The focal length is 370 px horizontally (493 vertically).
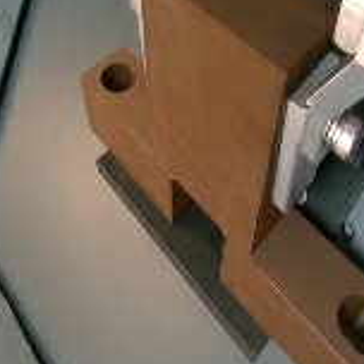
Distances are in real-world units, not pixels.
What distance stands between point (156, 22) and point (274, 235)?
8.1 cm

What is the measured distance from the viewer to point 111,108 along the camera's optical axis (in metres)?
0.197

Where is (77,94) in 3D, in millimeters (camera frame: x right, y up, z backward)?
(-76, 48, -281)

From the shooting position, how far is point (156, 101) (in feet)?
0.512

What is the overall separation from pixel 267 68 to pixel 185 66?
3.6 centimetres

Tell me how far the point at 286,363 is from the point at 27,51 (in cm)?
26.5

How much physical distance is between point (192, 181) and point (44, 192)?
18.1cm

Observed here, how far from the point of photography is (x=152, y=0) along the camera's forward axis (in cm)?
13.0

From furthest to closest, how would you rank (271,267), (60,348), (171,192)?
(60,348) > (171,192) > (271,267)

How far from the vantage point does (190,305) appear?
22.7 centimetres

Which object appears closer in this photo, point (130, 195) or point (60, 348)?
point (130, 195)

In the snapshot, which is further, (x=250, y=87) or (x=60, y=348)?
(x=60, y=348)

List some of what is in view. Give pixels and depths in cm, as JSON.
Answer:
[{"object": "dark fixture", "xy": [190, 250], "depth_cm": 19.0}]

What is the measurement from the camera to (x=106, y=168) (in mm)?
215

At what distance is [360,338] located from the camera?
0.513 ft

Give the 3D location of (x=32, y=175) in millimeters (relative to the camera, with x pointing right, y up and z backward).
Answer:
(-121, 3, -311)

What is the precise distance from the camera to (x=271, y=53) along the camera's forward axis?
0.342ft

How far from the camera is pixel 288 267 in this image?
0.151m
